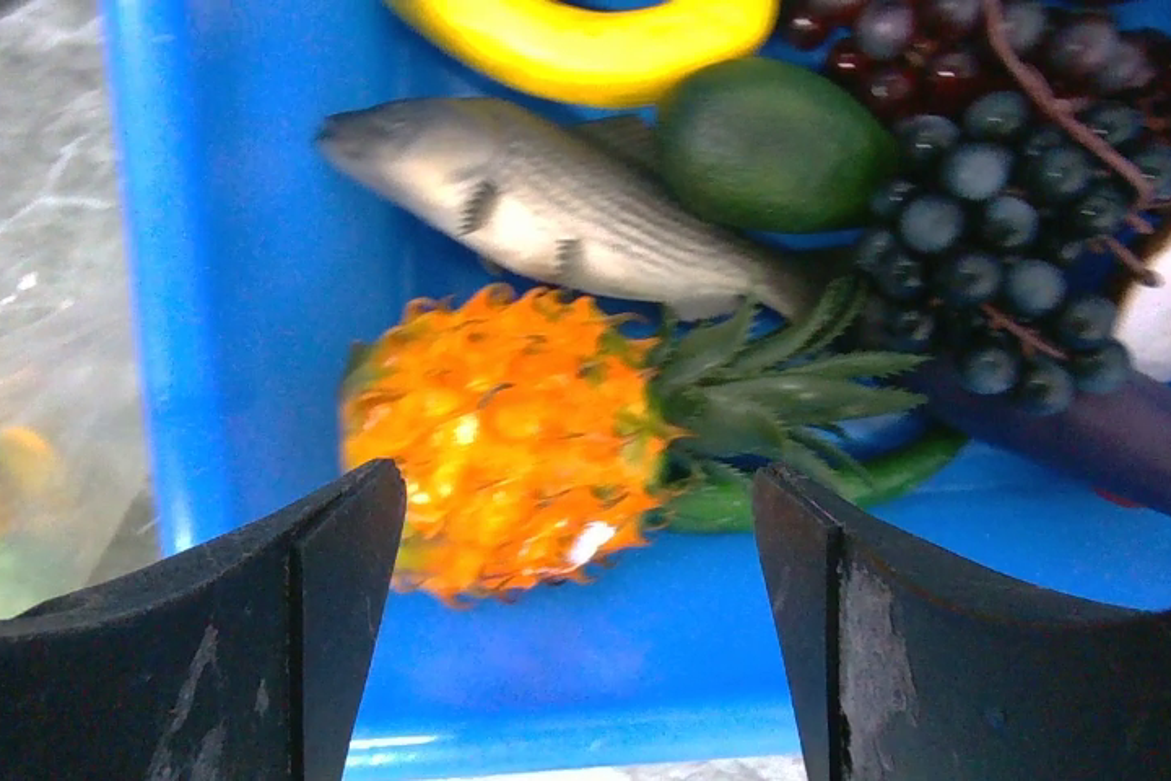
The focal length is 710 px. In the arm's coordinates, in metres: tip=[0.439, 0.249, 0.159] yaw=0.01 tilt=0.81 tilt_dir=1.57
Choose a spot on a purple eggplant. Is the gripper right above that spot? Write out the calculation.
Purple eggplant: pixel (1134, 440)
Spot straight below the gripper: (581, 443)
Gap right in the picture ≈ 0.181 m
Gap up in the picture ≈ -0.005 m
Picture right, in the arm's axes = (cos(yaw), sin(yaw)) = (cos(0.01), sin(0.01)) = (1.000, 0.010)
Picture up, in the arm's axes = (-sin(yaw), cos(yaw)) = (-0.010, 1.000)
Move = gap right × picture right + gap up × picture up = 0.181 × (1.000, 0.010) + (-0.005) × (-0.010, 1.000) = (0.181, -0.003) m
Target = tip + move = (0.439, 0.249) + (0.181, -0.003) = (0.620, 0.246) m
Length of the move = √(0.181² + (-0.003)²) = 0.181 m
Lined up (within 0.02 m)? 0.181 ≥ 0.02, so no
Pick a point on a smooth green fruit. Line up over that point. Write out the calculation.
Smooth green fruit: pixel (779, 153)
Spot straight below the gripper: (581, 443)
Gap right in the picture ≈ 0.066 m
Gap up in the picture ≈ 0.090 m
Picture right, in the arm's axes = (cos(yaw), sin(yaw)) = (cos(0.01), sin(0.01)) = (1.000, 0.010)
Picture up, in the arm's axes = (-sin(yaw), cos(yaw)) = (-0.010, 1.000)
Move = gap right × picture right + gap up × picture up = 0.066 × (1.000, 0.010) + 0.090 × (-0.010, 1.000) = (0.065, 0.091) m
Target = tip + move = (0.439, 0.249) + (0.065, 0.091) = (0.504, 0.340) m
Length of the move = √(0.065² + 0.091²) = 0.112 m
Lined up before moving (within 0.02 m)? 0.112 ≥ 0.02, so no
